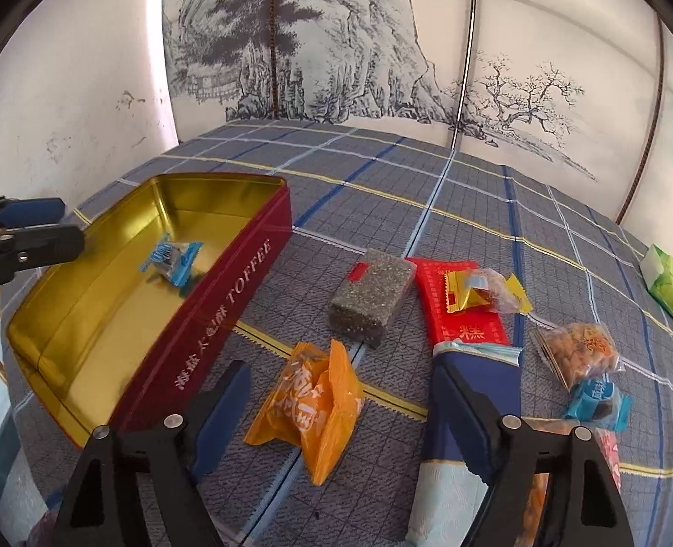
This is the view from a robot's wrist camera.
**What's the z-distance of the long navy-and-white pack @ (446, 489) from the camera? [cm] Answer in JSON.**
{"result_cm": 8.7}

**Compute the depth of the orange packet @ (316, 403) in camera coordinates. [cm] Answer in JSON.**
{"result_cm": 10.3}

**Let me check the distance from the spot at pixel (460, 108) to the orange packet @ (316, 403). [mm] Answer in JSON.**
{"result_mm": 680}

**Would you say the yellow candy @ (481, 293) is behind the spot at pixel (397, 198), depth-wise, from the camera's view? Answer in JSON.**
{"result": false}

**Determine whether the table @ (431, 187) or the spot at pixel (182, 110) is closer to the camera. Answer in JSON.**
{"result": "table @ (431, 187)"}

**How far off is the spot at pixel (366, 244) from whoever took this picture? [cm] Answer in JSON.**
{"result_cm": 24.0}

